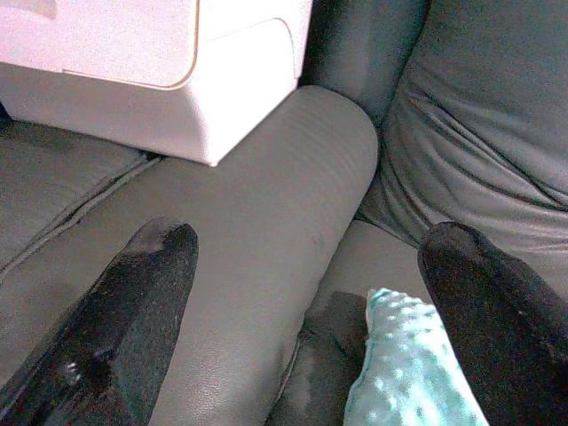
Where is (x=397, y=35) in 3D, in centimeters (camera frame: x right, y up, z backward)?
(17.6, 28.6, -58.1)

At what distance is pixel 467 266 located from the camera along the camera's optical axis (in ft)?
0.265

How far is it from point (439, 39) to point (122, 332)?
1.979 ft

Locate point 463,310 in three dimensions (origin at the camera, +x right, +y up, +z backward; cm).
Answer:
(4.0, -2.2, -8.2)

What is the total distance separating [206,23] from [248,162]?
7.04 inches

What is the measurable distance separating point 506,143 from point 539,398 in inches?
21.25

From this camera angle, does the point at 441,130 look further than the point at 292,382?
Yes

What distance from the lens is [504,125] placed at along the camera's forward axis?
19.86 inches

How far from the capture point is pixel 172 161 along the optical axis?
40.5cm

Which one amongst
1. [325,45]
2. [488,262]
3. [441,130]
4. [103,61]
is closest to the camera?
[488,262]

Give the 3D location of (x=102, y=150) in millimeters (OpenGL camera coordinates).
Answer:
(-213, 70, -410)

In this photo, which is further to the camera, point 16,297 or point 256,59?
point 256,59

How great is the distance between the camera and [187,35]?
0.258 meters

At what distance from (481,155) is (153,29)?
46.9cm

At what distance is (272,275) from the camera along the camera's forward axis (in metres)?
0.353

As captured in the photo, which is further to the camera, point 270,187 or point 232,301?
point 270,187

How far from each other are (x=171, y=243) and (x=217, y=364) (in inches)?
8.91

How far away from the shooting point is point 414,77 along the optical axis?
22.47 inches

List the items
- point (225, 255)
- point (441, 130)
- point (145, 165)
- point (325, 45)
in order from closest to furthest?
point (225, 255) → point (145, 165) → point (441, 130) → point (325, 45)

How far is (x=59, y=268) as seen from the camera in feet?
0.979

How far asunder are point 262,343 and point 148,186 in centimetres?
19.7

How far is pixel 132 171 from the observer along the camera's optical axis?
1.287ft

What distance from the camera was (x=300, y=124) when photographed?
0.531m
